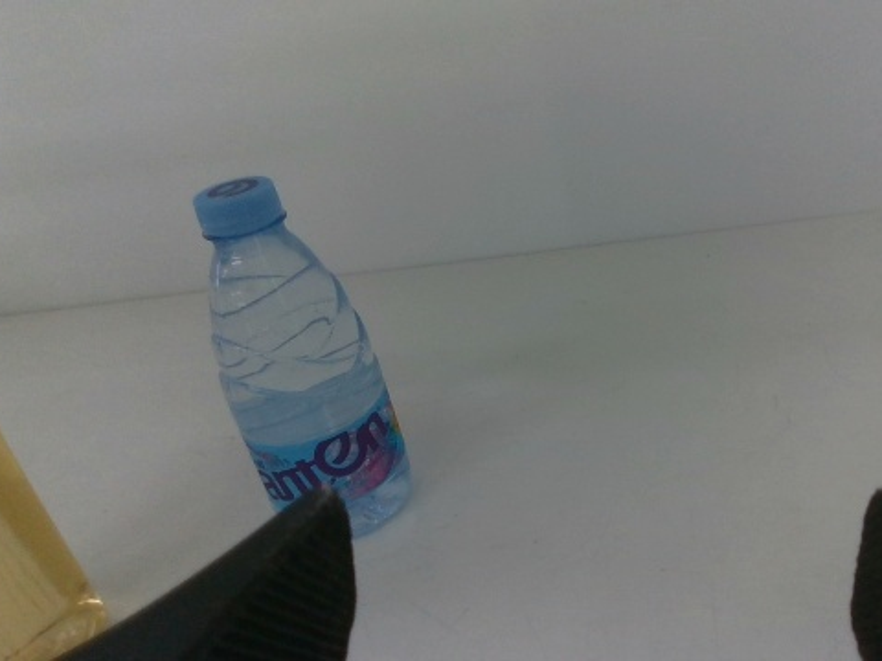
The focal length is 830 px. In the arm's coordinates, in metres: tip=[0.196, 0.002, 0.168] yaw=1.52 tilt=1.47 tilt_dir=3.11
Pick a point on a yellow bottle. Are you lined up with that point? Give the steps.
Yellow bottle: pixel (39, 614)
Where the gripper would land if lowered vertically: below the picture
Error right in the picture ≈ -0.243 m
Error up in the picture ≈ 0.159 m
Picture right, in the arm's axes = (cos(yaw), sin(yaw)) = (cos(1.52), sin(1.52)) = (0.051, 0.999)
Picture up, in the arm's axes = (-sin(yaw), cos(yaw)) = (-0.999, 0.051)
Move = error right × picture right + error up × picture up = -0.243 × (0.051, 0.999) + 0.159 × (-0.999, 0.051) = (-0.171, -0.235) m
Goal = tip + move = (0.196, 0.002) + (-0.171, -0.235) = (0.025, -0.233) m
Distance to move = √((-0.171)² + (-0.235)²) = 0.291 m
Lined up (within 0.02 m)? 0.291 ≥ 0.02, so no
